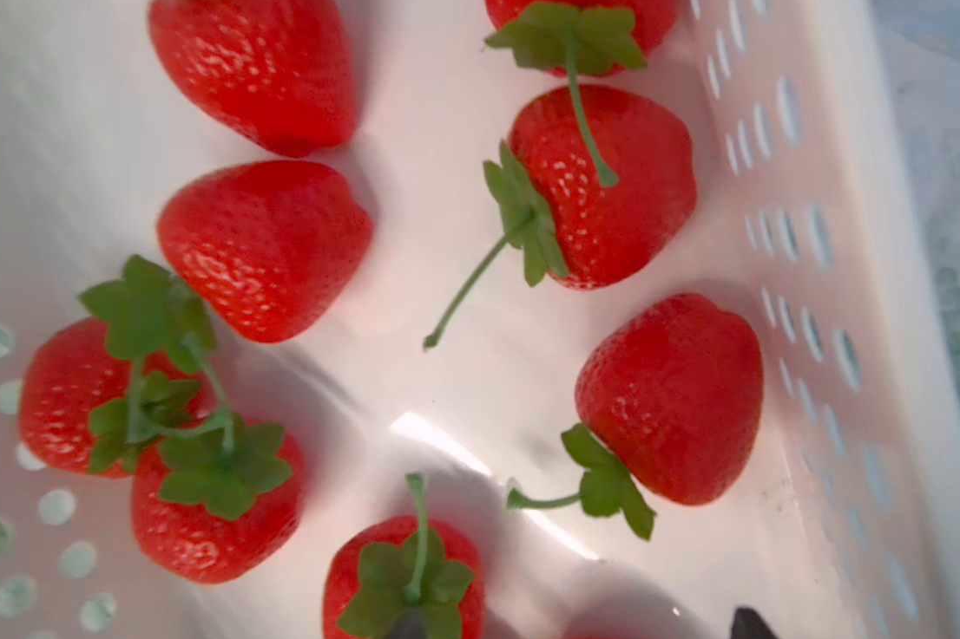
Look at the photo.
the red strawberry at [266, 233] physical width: 40 mm
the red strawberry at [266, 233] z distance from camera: 128 mm
